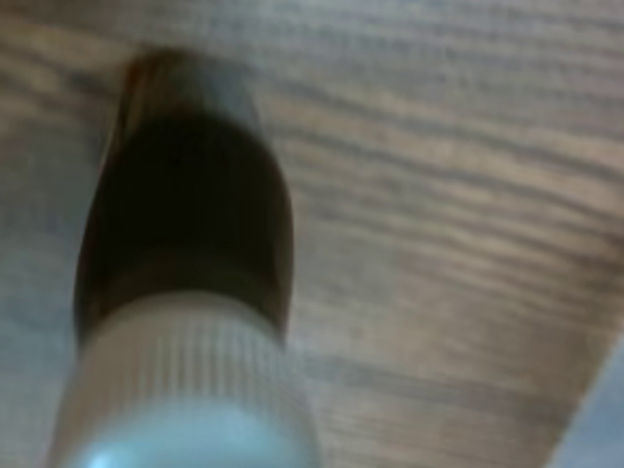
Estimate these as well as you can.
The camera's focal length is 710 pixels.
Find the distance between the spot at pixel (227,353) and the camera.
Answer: around 7.1 cm
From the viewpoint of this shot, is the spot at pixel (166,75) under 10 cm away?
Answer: no
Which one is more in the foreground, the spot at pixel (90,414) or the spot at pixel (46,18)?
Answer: the spot at pixel (90,414)
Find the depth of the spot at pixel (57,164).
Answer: around 16.2 cm
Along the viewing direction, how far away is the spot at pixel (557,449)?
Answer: around 22.6 cm
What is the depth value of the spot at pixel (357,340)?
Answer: around 19.8 cm
